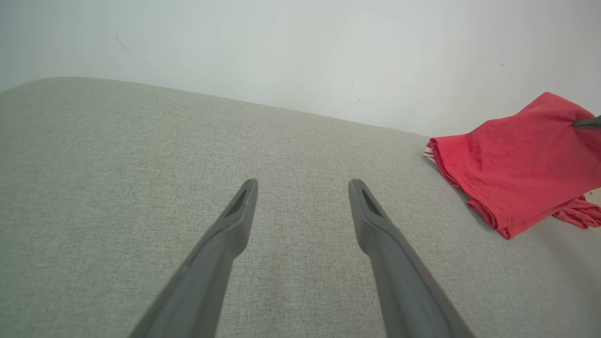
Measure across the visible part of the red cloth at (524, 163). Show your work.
Real span ~ 14.4 cm
Opposite edges: (506, 118), (546, 216)
Span in pixels = sqrt((546 - 506)**2 + (216 - 118)**2) = 106 px
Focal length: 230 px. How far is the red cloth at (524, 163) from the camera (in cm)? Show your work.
Depth = focal length * real span / span in pixels = 230 * 14.4 / 106 = 31.2 cm
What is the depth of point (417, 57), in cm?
56.8
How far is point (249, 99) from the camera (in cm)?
57.3
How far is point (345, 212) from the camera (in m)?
0.23
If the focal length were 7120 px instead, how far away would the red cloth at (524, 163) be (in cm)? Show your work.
Depth = focal length * real span / span in pixels = 7120 * 14.4 / 106 = 967.2 cm
